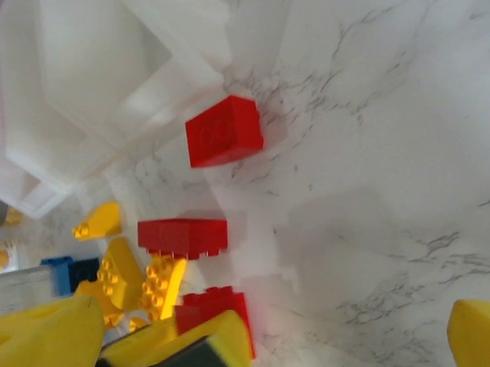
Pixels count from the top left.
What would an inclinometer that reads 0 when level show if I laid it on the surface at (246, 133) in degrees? 90
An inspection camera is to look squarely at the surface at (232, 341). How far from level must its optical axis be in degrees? 20
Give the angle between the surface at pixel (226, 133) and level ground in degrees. 4
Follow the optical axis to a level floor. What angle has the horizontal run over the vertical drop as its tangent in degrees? 46
